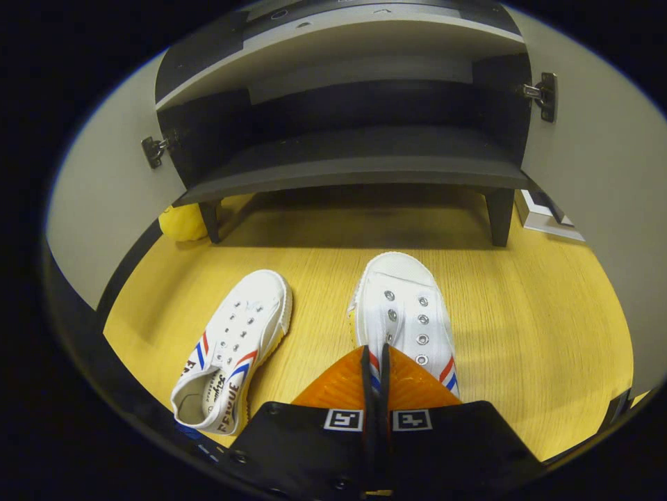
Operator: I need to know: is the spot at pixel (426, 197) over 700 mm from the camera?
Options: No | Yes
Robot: No
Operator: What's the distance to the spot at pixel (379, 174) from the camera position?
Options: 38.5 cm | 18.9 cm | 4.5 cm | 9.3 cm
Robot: 18.9 cm
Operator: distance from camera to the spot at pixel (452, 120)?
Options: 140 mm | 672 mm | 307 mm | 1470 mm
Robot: 307 mm
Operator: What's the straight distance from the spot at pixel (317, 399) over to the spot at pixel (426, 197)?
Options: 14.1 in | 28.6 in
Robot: 14.1 in
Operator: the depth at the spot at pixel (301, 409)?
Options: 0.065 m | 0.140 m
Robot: 0.065 m
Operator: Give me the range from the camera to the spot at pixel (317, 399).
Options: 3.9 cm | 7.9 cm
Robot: 7.9 cm
